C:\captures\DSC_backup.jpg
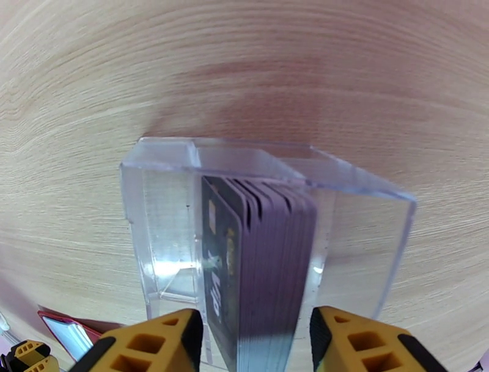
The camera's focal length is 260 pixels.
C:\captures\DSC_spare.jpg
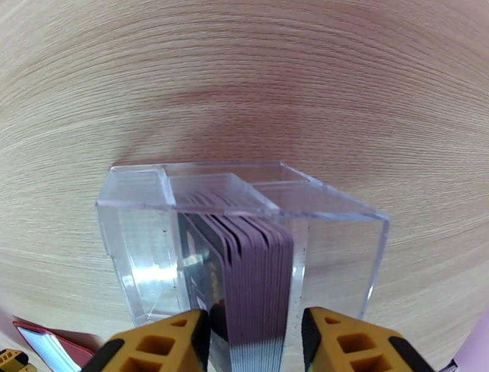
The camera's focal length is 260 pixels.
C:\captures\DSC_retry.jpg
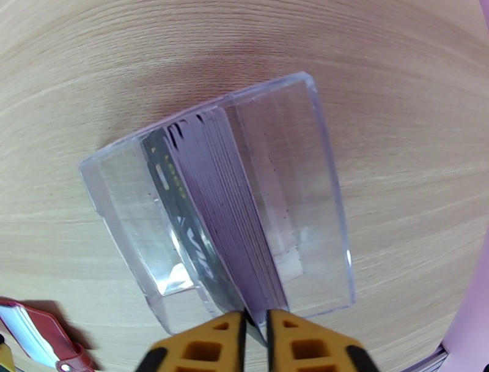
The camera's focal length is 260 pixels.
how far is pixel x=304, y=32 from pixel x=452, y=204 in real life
about 193 mm

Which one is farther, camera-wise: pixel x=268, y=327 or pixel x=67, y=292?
pixel x=67, y=292

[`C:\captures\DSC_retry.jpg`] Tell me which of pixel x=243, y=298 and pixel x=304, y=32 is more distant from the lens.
pixel x=304, y=32

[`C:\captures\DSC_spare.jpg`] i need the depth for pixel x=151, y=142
about 120 mm

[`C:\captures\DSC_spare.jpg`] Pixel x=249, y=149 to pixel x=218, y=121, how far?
about 20 mm

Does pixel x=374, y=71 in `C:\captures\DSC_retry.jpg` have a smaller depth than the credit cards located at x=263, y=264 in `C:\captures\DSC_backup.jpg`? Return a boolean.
false

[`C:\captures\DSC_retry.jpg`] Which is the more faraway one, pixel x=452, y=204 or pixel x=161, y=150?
pixel x=452, y=204

